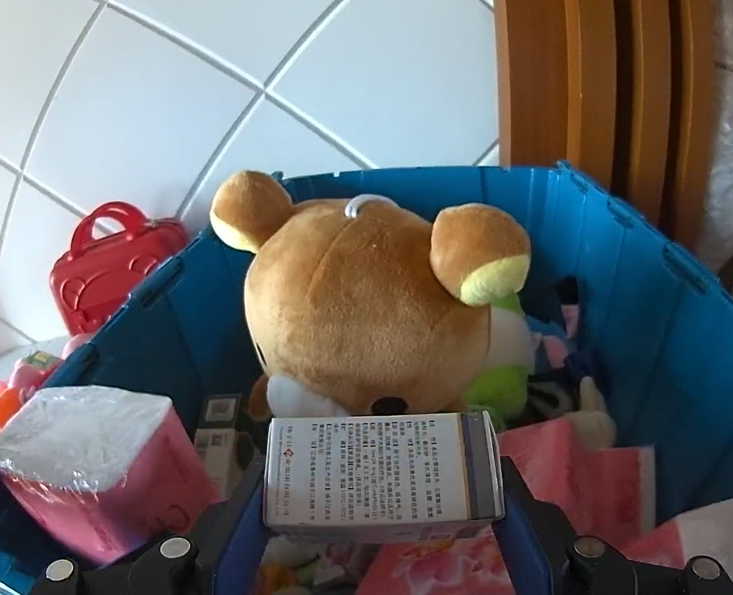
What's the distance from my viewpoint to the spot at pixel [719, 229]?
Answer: Roughly 69.9cm.
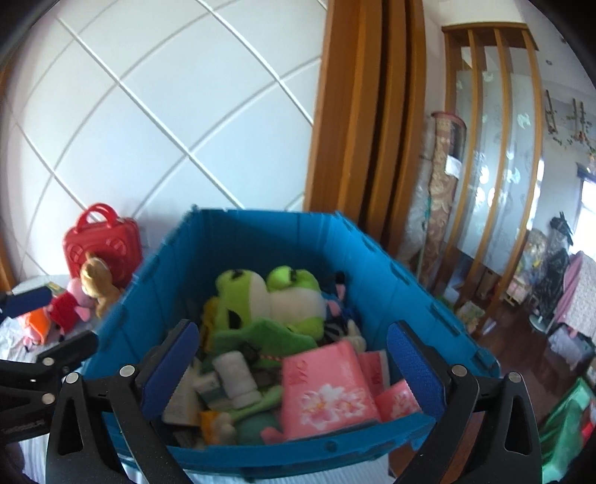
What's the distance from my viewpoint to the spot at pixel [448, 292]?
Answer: Roughly 129.7cm.
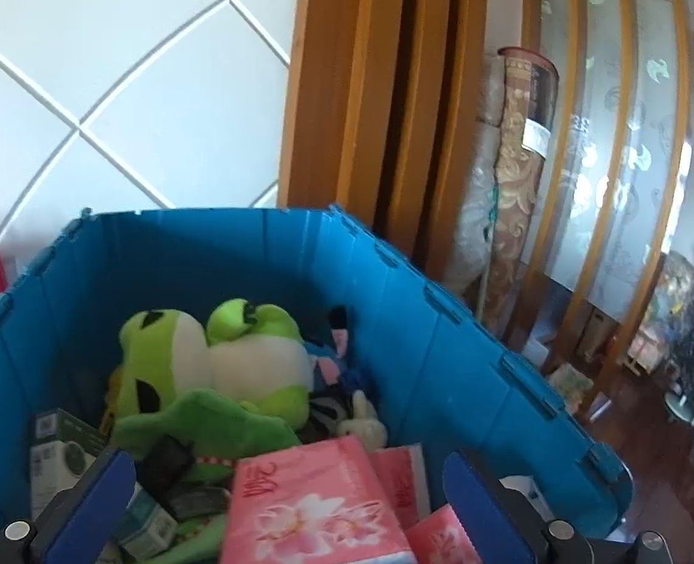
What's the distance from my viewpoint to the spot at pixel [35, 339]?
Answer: Roughly 24.5cm.
